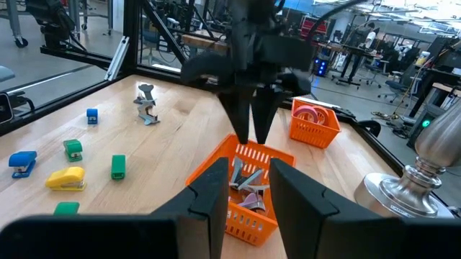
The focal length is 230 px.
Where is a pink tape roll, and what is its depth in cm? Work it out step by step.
Location: (305, 112)
Opposite edges: (295, 109), (317, 116)
Span in pixels = sqrt((317 - 295)**2 + (116 - 109)**2) = 23 px
Actual span ~ 5.8 cm
Depth = focal length * actual span / span in pixels = 230 * 5.8 / 23 = 58.0 cm
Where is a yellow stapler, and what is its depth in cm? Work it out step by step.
Location: (65, 180)
Opposite edges: (65, 168), (65, 190)
Span in pixels = 190 - 168 = 22 px
Actual span ~ 2.7 cm
Depth = focal length * actual span / span in pixels = 230 * 2.7 / 22 = 28.2 cm
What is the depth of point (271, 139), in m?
0.528
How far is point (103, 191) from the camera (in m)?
0.289
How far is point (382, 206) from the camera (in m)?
0.343
